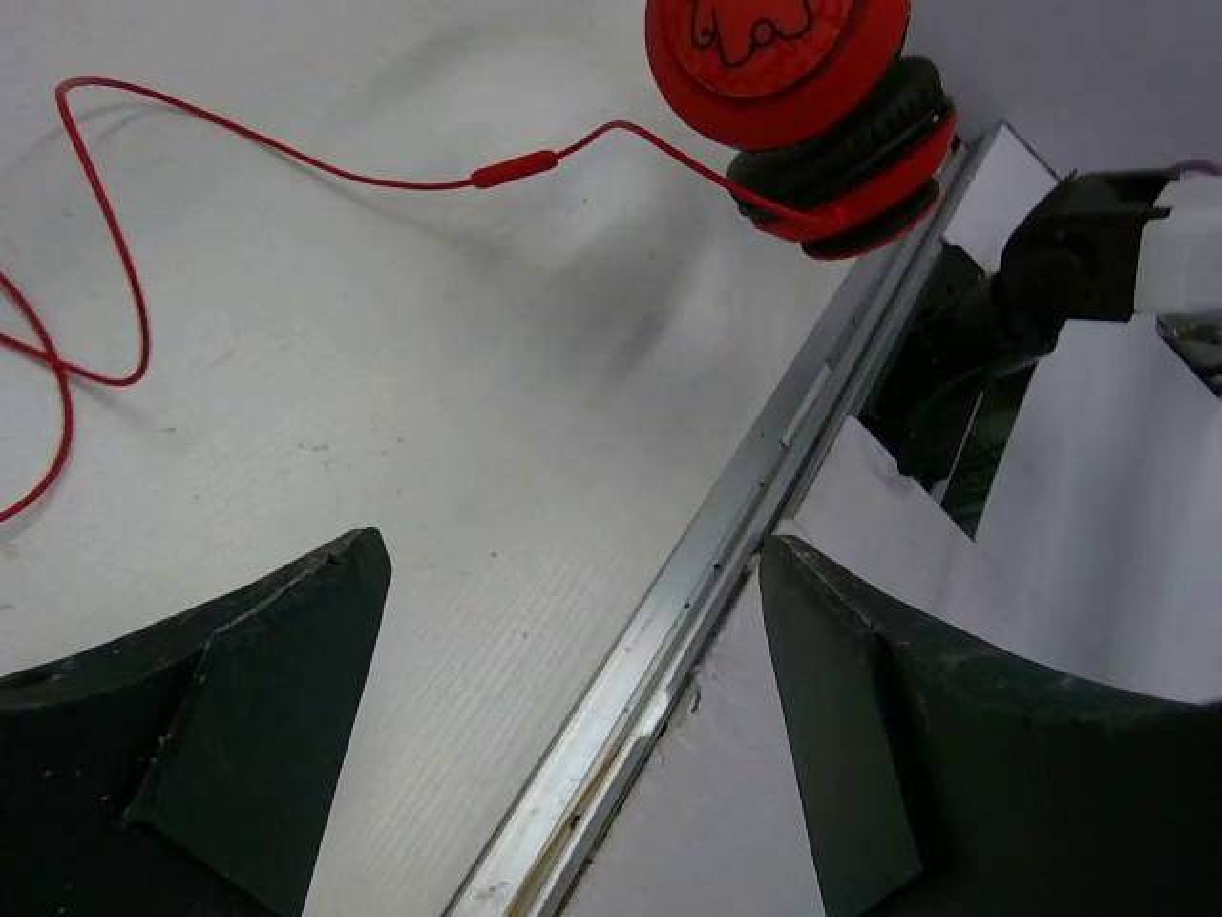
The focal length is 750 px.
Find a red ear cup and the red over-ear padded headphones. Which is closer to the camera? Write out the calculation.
Red ear cup: pixel (760, 75), depth ≈ 24.1 cm
Red over-ear padded headphones: pixel (842, 123), depth ≈ 26.9 cm
Comparison: 24.1 < 26.9
Closer to the camera: red ear cup
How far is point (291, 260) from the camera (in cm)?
33.7
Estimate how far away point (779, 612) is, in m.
0.134
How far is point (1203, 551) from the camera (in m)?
0.604
